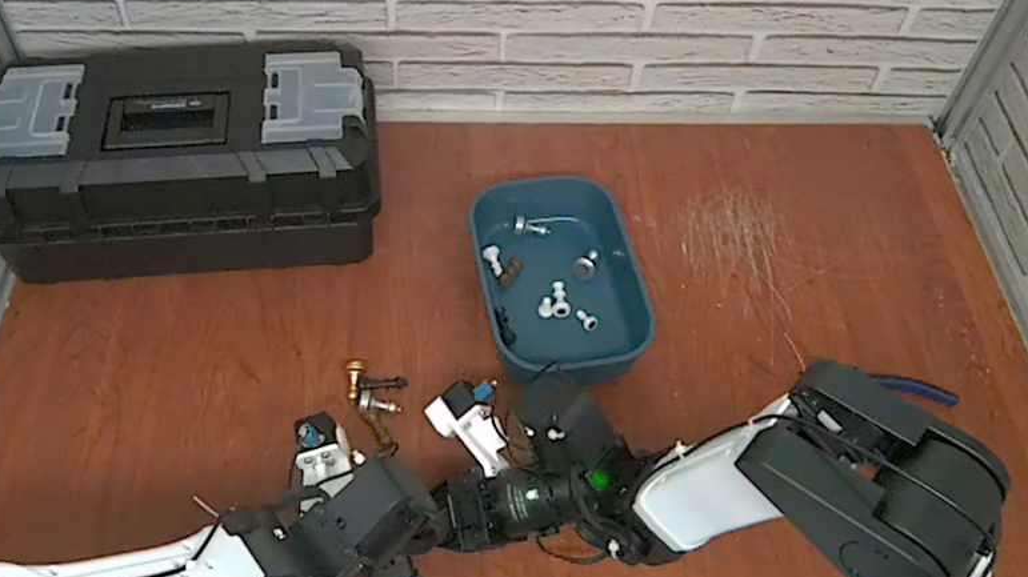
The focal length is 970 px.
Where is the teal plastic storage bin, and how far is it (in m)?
(570, 293), 1.057 m
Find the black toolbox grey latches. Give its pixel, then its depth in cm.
(103, 160), 94.8 cm
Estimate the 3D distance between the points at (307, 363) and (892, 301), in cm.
64.4
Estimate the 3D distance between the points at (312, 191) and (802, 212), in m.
0.585
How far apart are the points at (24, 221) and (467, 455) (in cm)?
50.2
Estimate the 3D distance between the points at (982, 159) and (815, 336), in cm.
39.8
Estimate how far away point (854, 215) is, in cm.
114.5
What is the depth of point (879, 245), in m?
1.107
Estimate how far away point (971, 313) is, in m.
1.053
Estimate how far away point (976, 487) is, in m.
0.532
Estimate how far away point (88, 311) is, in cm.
104.4
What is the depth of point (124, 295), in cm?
106.3
